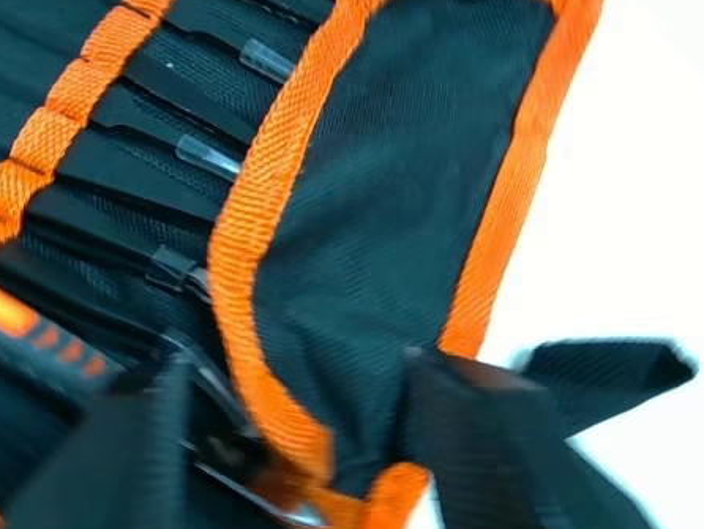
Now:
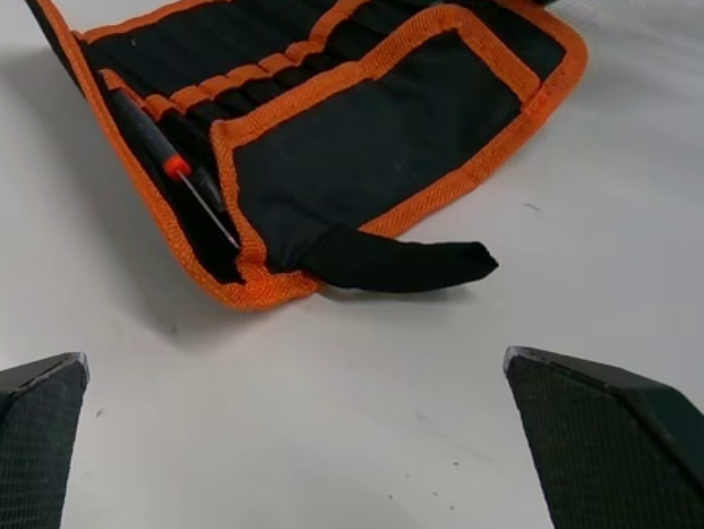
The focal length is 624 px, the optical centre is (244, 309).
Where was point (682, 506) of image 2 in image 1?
on the gripper
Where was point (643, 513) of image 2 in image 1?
on the gripper
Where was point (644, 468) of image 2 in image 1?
on the gripper
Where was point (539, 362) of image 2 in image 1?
on the gripper
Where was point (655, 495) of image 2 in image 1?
on the gripper
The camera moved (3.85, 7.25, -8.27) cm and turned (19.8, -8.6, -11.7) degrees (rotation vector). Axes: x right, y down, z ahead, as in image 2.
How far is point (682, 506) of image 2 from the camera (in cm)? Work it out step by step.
Match in image 1: it moves with the camera, so can't triangulate
Estimated depth ≈ 6.3 cm
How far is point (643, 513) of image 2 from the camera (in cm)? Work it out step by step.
Match in image 1: it moves with the camera, so can't triangulate
Estimated depth ≈ 6.9 cm
